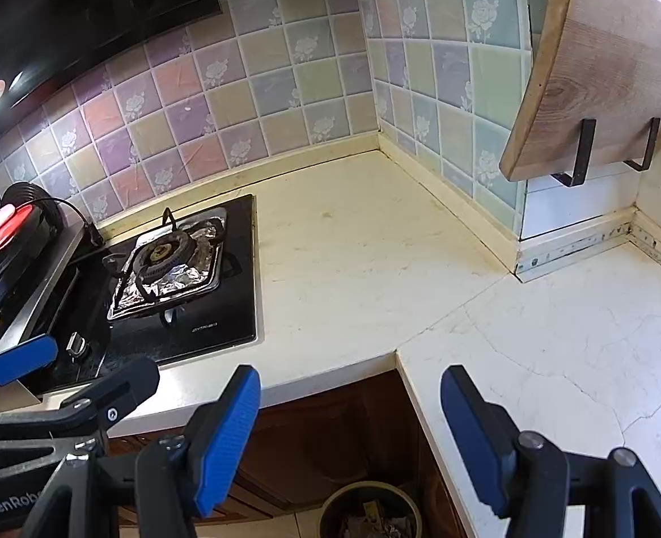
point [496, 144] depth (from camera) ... 359 millimetres
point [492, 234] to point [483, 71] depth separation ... 94 millimetres
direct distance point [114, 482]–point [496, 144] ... 439 millimetres
